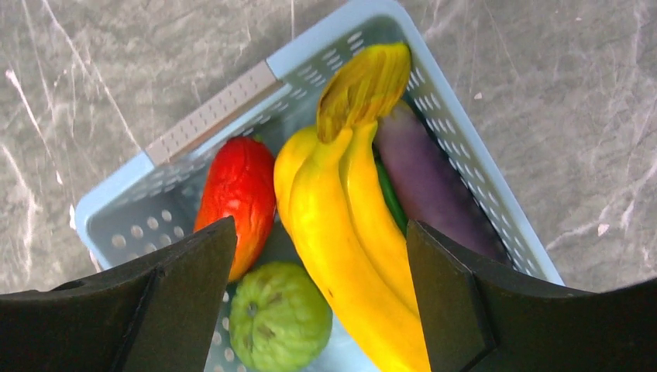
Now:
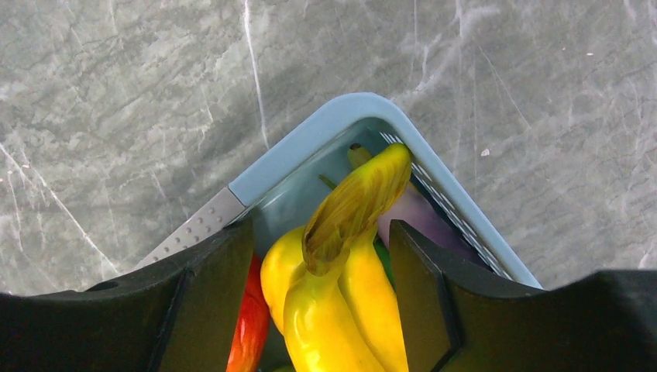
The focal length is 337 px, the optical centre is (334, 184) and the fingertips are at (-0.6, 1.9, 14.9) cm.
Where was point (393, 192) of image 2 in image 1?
[393, 89]
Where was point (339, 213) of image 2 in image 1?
[350, 76]
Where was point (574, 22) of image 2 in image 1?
out of view
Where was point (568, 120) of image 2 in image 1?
[553, 76]
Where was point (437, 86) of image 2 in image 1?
[444, 32]
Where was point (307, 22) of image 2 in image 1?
out of view
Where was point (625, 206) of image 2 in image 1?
[594, 159]
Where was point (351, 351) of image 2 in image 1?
[342, 228]
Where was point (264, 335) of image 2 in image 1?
[269, 227]
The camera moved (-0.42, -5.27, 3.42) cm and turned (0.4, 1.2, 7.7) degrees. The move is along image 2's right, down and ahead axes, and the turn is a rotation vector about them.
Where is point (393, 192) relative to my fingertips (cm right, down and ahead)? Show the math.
In image 1: (393, 89)
Lens distortion: small
Corrected for the turn = (393, 89) rotated by (-0.4, -1.2, -7.7) degrees = (373, 85)
Shift in y = 85 − 192 = -107 px
Pixels from centre = 85 − 184 = -99 px
Depth = (focal length × move down − pixels from centre × move ahead) / shift = (337 × (-5.27) − (-99) × 3.42) / (-107) = (-1775.99 − (-338.58)) / (-107) = -1437.41 / (-107) = 13.4 cm
Right of the camera = (x − centre x) × depth / focal length = (393 − 334) × 13.4 / 337 = 2.3 cm
Down from the camera = (y − centre y) × depth / focal length = (192 − 184) × 13.4 / 337 = 0.3 cm
From the fingertips = (right, down, depth) − fingertips = (2.3, 0.3, 13.4) − (-0.6, 1.9, 14.9) = (2.9, -1.6, -1.5) cm
If I closed now, would that point be between the fingertips? no
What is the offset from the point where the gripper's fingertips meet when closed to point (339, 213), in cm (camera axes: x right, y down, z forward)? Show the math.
In image 1: (350, 76)
Lens distortion: small
Corrected for the turn = (350, 76) rotated by (-0.4, -1.2, -7.7) degrees = (329, 78)
Shift in y = 78 − 213 = -135 px
Pixels from centre = 78 − 184 = -106 px
Depth = (focal length × move down − pixels from centre × move ahead) / shift = (337 × (-5.27) − (-106) × 3.42) / (-135) = (-1775.99 − (-362.52)) / (-135) = -1413.47 / (-135) = 10.5 cm
Right of the camera = (x − centre x) × depth / focal length = (339 − 334) × 10.5 / 337 = 0.2 cm
Down from the camera = (y − centre y) × depth / focal length = (213 − 184) × 10.5 / 337 = 0.9 cm
From the fingertips = (right, down, depth) − fingertips = (0.2, 0.9, 10.5) − (-0.6, 1.9, 14.9) = (0.8, -1.0, -4.4) cm
If I closed now, would that point be between the fingertips? no
